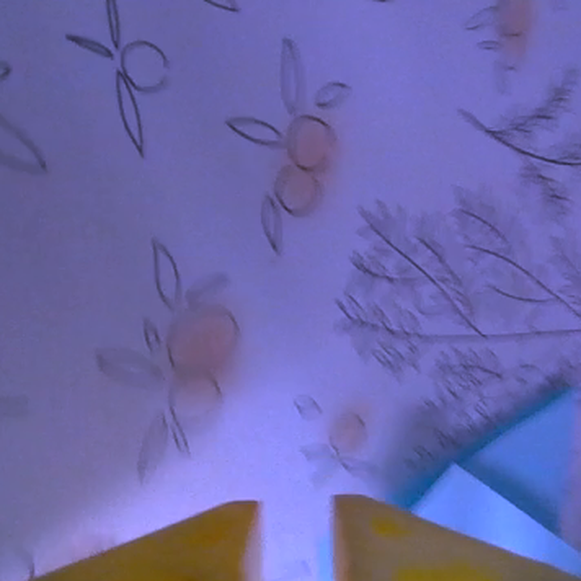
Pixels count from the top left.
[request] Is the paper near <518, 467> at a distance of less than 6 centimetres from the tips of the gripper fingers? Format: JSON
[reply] {"value": false}
